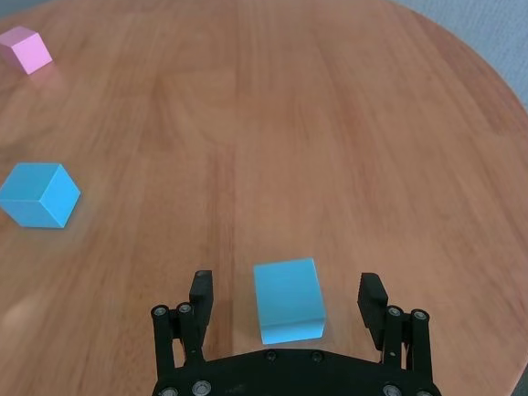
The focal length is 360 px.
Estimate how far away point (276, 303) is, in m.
0.164
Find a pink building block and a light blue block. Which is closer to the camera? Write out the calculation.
Pink building block: pixel (20, 46), depth ≈ 33.4 cm
Light blue block: pixel (290, 304), depth ≈ 16.4 cm
Comparison: 16.4 < 33.4
Closer to the camera: light blue block
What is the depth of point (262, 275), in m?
0.173
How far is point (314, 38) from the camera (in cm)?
36.8
